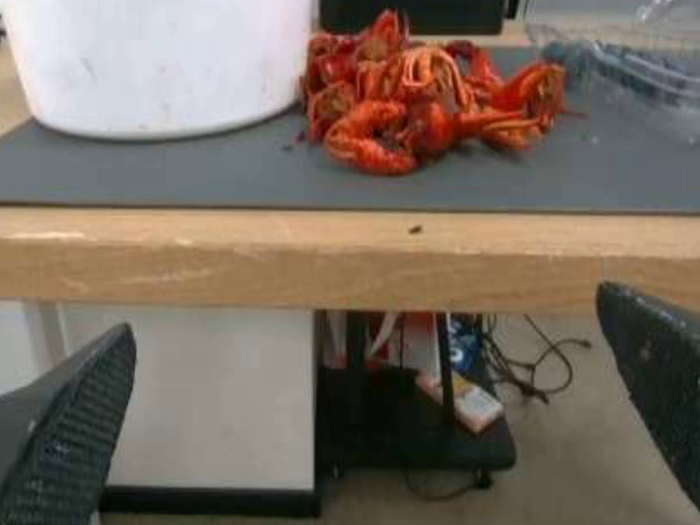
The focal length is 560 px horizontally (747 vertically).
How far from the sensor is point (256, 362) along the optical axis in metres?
1.025

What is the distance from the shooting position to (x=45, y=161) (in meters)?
0.287

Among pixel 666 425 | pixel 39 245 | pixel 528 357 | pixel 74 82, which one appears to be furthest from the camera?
pixel 528 357

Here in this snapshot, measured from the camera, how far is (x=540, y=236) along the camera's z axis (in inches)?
9.22

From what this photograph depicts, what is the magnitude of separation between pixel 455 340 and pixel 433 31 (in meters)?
0.860

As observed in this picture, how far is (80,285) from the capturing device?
0.228 m

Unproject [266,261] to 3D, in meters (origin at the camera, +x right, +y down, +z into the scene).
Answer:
(-0.034, 0.000, 0.225)

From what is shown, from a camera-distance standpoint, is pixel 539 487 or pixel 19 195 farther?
pixel 539 487

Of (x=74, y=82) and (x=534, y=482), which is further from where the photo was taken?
(x=534, y=482)

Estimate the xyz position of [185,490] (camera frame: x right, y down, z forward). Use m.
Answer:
(-0.337, 0.351, 1.113)

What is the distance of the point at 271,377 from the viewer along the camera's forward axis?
1.036 metres

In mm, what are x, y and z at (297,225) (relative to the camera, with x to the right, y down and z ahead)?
(-23, -12, 238)

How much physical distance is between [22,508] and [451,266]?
17.7cm

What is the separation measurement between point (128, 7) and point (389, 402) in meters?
1.101

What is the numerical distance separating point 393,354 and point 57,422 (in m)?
1.309

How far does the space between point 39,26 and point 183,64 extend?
0.266ft

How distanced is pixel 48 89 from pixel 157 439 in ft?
2.826

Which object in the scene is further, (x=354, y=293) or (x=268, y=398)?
(x=268, y=398)

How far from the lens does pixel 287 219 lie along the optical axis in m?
0.242

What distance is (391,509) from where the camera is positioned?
116.5 cm

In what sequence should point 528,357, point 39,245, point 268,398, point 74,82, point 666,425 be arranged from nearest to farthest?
point 666,425 → point 39,245 → point 74,82 → point 268,398 → point 528,357

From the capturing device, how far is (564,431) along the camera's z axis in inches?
53.79

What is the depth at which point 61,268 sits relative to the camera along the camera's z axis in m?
0.226
